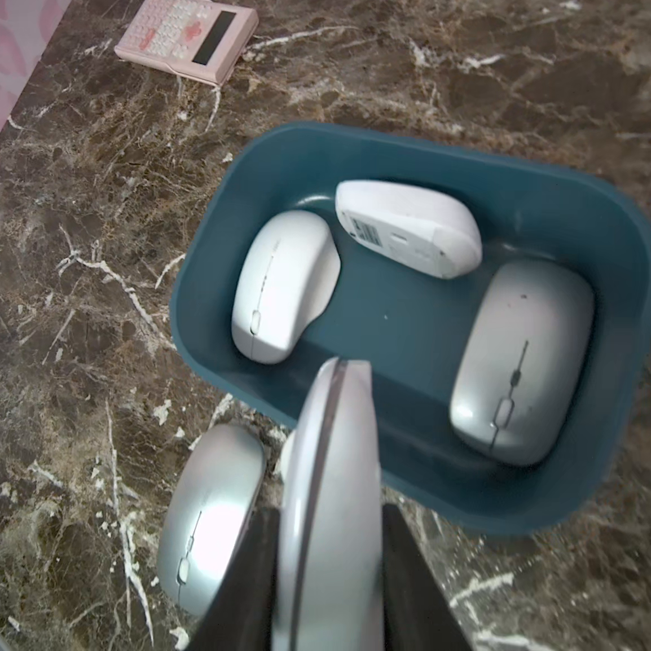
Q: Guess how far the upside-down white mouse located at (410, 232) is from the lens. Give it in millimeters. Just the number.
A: 219
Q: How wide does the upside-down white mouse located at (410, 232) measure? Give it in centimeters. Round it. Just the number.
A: 5
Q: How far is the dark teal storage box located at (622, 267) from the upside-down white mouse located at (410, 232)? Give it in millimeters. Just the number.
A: 105
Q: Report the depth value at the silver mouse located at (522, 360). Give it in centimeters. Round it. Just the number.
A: 21
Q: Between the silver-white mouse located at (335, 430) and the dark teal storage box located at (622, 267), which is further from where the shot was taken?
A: dark teal storage box
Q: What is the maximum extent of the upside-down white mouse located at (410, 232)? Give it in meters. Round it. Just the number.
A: 0.09
